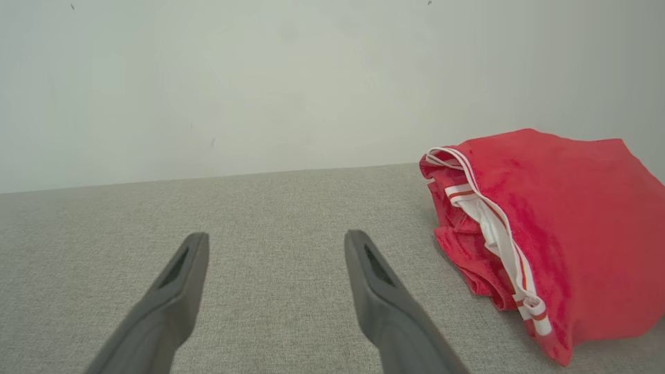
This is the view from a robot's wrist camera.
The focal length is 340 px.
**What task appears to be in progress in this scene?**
A gripper appears to be positioned to handle a piece of red fabric, although it is not holding it and the exact task is unclear.

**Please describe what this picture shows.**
The picture shows a crumpled red cloth item with white trim on the right side of a grey textured surface, with two dark gripper fingers in the foreground.

**How far into the scene is the garment near <567, 234>, counting from the camera, in centimetres? A rough figure will do. Write numbers in words.**
Twenty-five centimetres.

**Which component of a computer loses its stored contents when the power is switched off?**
Random-access memory (RAM)

**Could you estimate how far the point at <197, 106> is from the camera, in centimetres? A rough figure will do. Write numbers in words.**
Sixty-two centimetres.

**Please report the distance between the lens and the point at <237, 314>. (in centimetres) A rough figure will do. Write numbers in words.**
Twenty-three centimetres.

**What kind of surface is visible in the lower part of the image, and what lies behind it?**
The surface is grey with a woven, fabric-like texture, and a plain pale wall or panel is behind it.

